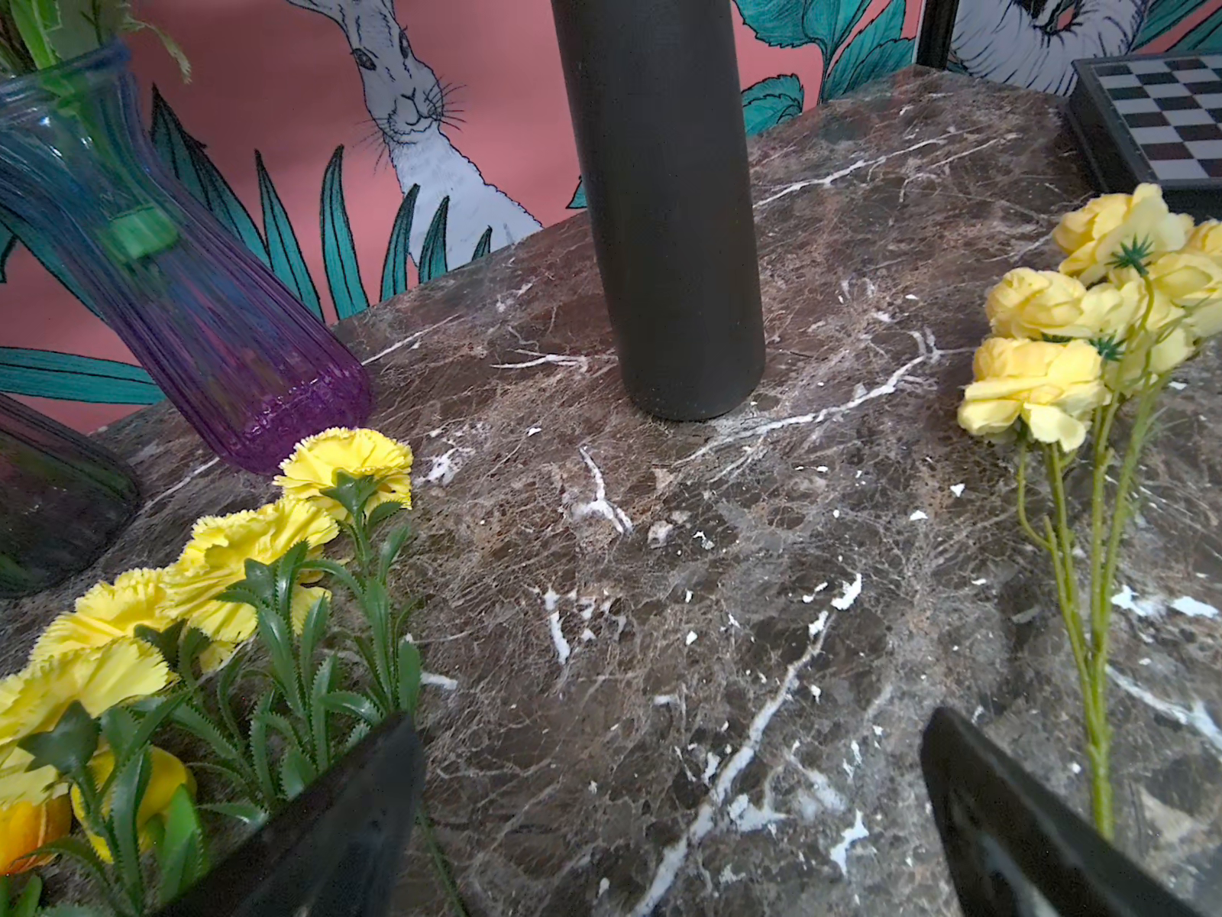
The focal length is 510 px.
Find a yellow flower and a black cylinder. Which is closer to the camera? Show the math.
Yellow flower: pixel (1039, 380), depth ≈ 24.8 cm
Black cylinder: pixel (651, 74), depth ≈ 20.6 cm
Comparison: 20.6 < 24.8
Answer: black cylinder
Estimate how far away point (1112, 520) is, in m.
0.250
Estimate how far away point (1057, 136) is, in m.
0.498
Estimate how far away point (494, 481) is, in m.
0.332
